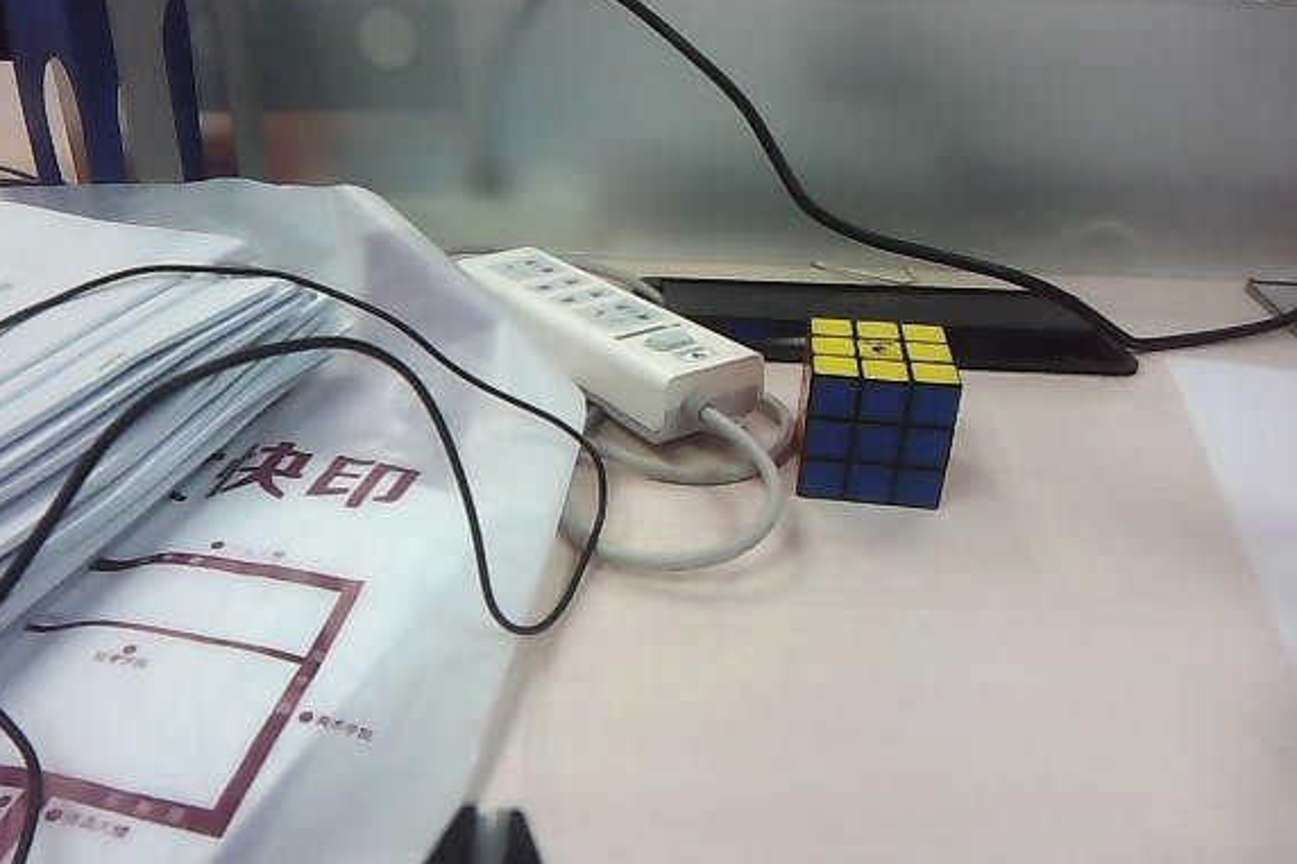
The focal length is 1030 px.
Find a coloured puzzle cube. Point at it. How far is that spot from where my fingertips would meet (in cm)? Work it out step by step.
Where the fingertips would meet: pixel (490, 825), depth ≈ 9.5 cm
Coloured puzzle cube: pixel (878, 409), depth ≈ 40.5 cm
Ahead = object depth - fingertip depth = 40.5 - 9.5 = 31.0 cm
Right of the fingertips ≈ 12.3 cm
Down from the fingertips ≈ -3.9 cm
Total distance = √(ahead² + right² + down²) = √(31.0² + 12.3² + (-3.9)²) = 33.6 cm
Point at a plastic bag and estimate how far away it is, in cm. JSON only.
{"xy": [121, 549], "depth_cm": 34.1}
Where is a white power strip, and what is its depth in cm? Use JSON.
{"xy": [617, 336], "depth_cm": 46.8}
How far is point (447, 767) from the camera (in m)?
0.292
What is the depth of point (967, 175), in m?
0.646
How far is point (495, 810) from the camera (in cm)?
29.0
